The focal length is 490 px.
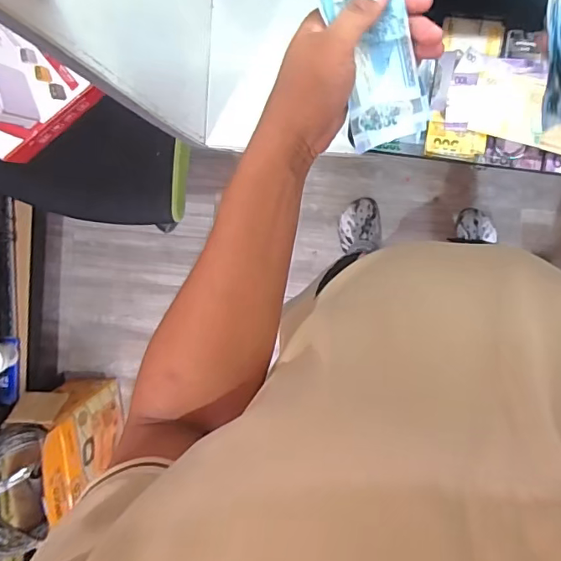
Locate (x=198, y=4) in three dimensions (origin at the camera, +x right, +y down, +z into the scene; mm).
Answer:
(-97, -324, 544)

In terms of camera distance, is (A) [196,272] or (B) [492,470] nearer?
(B) [492,470]

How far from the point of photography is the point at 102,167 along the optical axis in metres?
1.486

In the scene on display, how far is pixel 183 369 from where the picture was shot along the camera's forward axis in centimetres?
37.1

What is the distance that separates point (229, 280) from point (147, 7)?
0.922ft

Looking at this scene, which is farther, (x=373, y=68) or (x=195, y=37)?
(x=195, y=37)

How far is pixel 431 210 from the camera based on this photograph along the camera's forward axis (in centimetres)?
130.0

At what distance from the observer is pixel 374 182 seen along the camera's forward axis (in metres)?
1.314

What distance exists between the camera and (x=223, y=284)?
37.2cm

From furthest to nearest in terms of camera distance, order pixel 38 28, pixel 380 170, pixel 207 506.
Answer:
pixel 380 170 → pixel 38 28 → pixel 207 506

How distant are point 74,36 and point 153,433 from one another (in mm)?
293

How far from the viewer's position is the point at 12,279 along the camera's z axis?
140.4 cm

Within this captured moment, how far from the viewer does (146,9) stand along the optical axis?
1.452 ft

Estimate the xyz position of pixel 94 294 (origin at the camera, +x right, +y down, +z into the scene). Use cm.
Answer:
(-57.3, 2.9, 163.3)

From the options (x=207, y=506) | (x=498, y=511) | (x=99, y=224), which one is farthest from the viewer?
(x=99, y=224)

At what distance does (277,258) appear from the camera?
0.381 meters

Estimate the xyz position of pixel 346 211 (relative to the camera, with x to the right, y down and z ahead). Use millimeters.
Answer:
(186, -195, 1334)

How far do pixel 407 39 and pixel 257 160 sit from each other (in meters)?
0.143

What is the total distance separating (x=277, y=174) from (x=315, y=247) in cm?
101.5

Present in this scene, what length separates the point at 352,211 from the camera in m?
1.316

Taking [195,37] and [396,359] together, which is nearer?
[396,359]

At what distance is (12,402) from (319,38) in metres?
1.435

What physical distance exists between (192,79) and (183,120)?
0.056 m
